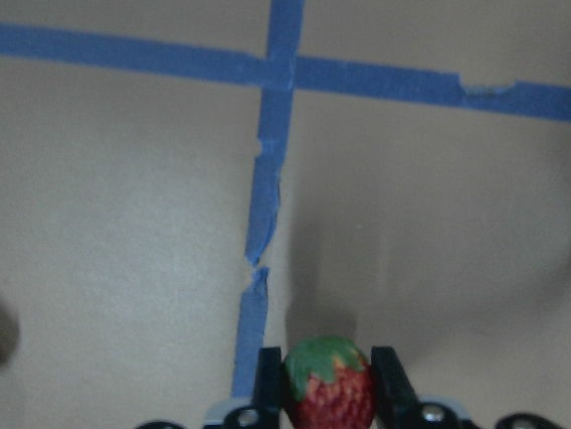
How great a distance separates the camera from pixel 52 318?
0.172 meters

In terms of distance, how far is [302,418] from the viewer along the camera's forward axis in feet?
0.433

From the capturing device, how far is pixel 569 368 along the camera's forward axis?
0.518 feet

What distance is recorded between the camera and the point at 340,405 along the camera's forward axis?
12.9 cm

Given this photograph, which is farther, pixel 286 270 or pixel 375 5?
pixel 286 270

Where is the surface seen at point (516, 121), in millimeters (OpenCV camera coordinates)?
(70, -28, 141)

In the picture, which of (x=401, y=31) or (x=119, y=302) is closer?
(x=401, y=31)

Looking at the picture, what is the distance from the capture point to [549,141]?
5.56 inches

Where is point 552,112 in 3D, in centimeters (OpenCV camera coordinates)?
(8.0, -3.1, 13.9)

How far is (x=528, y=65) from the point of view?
0.137 metres

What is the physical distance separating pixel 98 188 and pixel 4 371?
8.4 cm

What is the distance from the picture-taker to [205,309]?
165 millimetres

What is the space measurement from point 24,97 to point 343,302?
12.6 centimetres

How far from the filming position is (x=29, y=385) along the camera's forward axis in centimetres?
18.0

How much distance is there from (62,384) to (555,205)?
0.185 m

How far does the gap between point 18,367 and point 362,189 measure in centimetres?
14.5

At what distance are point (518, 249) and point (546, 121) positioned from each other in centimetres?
4.1

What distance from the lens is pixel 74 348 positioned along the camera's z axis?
17.4cm

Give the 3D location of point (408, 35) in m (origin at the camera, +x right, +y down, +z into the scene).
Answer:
(0.037, -0.053, 0.138)

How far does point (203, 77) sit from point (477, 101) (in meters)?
0.084
